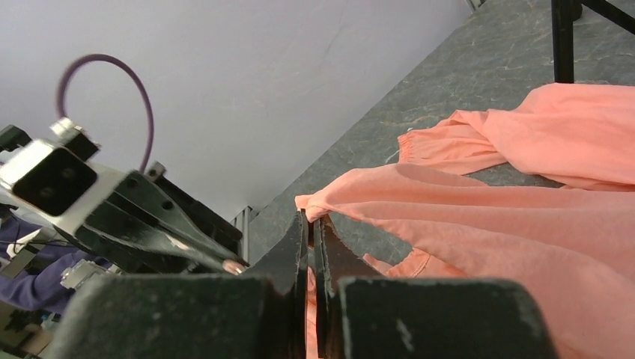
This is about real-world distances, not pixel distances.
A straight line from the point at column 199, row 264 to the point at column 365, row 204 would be 11.7 cm long.
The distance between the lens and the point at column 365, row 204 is 15.2 cm.
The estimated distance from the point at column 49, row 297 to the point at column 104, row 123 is 86.3 cm.
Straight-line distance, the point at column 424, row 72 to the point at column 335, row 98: 20.9 cm.
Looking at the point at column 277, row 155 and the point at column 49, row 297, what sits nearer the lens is the point at column 277, row 155.
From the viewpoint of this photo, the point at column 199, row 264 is 20.4 cm away.
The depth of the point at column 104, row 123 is 68.6 cm.
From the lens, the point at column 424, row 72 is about 63.8 cm away.
